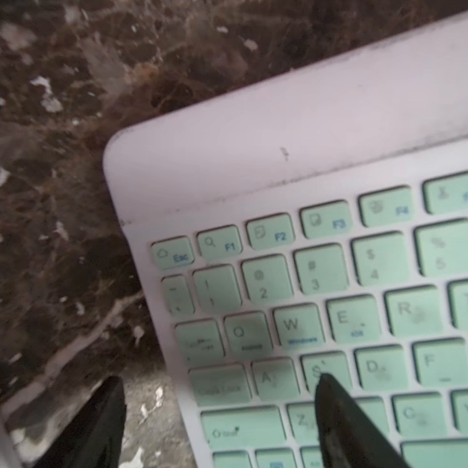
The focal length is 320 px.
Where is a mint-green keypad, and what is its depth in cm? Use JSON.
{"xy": [446, 243], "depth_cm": 9.3}
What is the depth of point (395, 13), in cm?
14.5
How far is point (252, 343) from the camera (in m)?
0.106
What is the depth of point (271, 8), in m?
0.131
